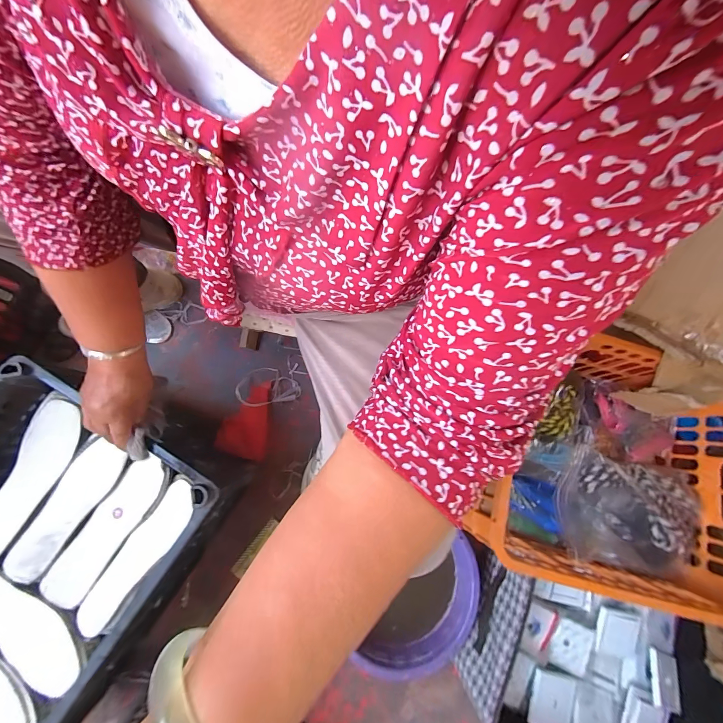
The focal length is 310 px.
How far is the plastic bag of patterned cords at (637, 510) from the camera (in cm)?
56.2
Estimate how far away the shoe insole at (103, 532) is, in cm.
44.2
